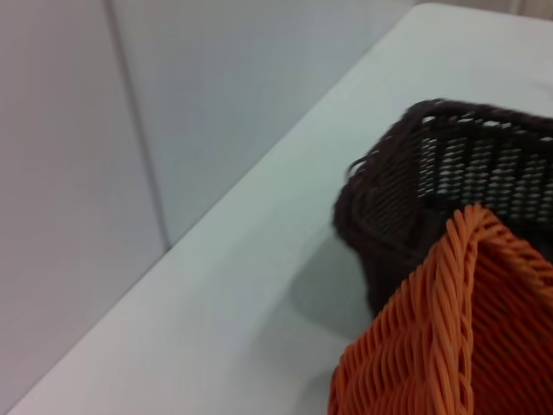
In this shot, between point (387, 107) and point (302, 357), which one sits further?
point (387, 107)

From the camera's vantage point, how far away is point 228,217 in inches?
23.32

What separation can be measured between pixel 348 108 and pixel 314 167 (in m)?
0.123

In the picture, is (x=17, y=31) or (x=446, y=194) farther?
(x=446, y=194)

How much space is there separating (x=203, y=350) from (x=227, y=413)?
61 mm

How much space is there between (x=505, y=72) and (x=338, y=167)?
285 mm

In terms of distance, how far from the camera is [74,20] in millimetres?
384

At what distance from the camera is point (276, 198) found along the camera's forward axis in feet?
1.998

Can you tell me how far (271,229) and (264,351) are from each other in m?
0.148

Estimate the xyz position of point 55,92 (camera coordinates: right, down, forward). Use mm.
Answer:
(-145, -75, 387)

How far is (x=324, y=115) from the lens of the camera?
71.4cm

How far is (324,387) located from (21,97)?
0.937 ft

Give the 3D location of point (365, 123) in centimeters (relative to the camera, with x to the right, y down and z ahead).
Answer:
(10.5, -10.0, 69.5)

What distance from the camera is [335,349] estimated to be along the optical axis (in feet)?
1.499

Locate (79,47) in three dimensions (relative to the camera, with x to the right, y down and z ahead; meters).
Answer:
(-0.131, -0.107, 0.394)

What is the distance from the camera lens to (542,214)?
21.33 inches

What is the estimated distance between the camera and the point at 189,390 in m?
0.439

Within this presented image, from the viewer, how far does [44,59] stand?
0.373 meters

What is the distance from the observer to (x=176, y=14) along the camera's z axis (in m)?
0.465

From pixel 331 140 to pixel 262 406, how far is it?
1.124ft

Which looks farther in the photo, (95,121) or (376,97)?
(376,97)
